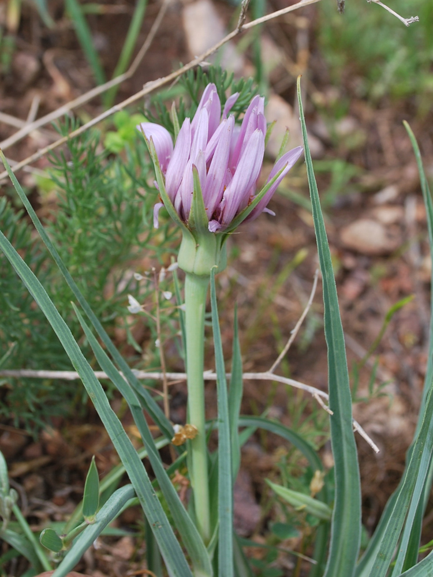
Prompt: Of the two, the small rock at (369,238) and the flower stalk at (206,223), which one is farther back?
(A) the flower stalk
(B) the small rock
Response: B

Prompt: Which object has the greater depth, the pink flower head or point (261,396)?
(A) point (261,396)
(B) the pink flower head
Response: A

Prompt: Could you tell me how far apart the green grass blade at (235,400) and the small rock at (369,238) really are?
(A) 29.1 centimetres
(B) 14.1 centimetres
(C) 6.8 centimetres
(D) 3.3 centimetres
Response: A

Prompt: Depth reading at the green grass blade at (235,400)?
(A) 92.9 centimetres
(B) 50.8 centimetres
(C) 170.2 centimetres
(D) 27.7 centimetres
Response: D

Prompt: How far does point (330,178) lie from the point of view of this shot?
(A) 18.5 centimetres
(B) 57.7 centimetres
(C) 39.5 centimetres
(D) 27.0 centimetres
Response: B

